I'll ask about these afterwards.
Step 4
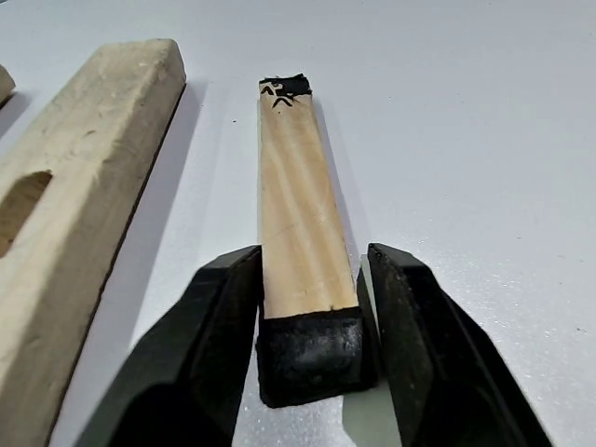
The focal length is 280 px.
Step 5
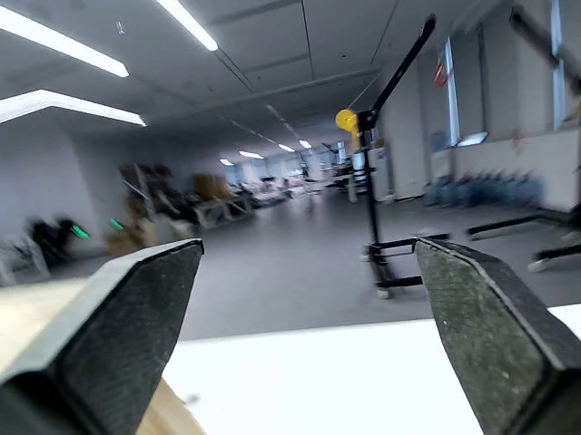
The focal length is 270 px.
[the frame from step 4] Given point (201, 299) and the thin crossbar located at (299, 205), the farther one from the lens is the thin crossbar located at (299, 205).
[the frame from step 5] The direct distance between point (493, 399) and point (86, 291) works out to 0.09 m.
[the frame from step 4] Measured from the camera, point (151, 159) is 0.15 m away.
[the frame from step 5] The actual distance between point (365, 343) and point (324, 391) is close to 0.10 m.
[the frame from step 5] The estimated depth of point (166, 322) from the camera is 0.08 m.
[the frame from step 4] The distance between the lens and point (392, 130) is 0.15 m.
